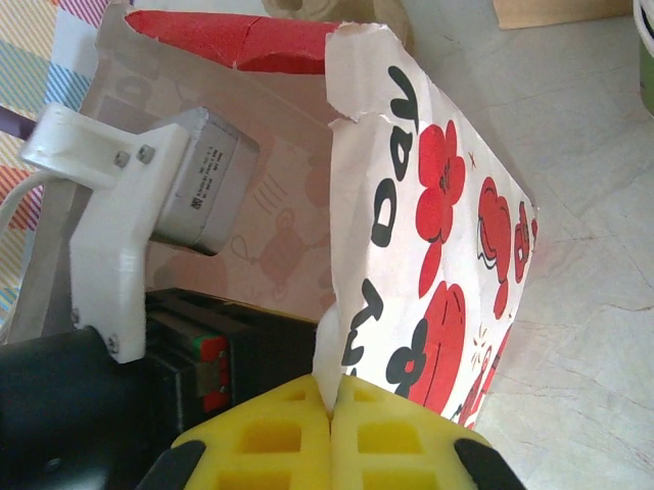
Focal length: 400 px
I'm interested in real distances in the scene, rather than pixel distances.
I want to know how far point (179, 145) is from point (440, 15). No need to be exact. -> 13in.
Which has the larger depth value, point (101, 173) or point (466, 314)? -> Point (466, 314).
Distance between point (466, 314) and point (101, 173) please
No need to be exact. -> 6in.
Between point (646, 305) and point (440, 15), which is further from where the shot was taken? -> Point (440, 15).
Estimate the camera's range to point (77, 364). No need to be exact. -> 4in.
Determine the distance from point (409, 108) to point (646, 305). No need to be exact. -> 10in.
